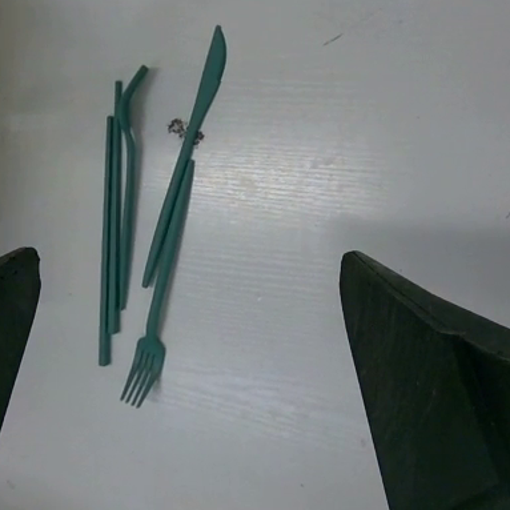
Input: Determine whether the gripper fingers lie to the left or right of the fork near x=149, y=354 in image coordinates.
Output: right
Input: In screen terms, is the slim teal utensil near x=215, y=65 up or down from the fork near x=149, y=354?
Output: up
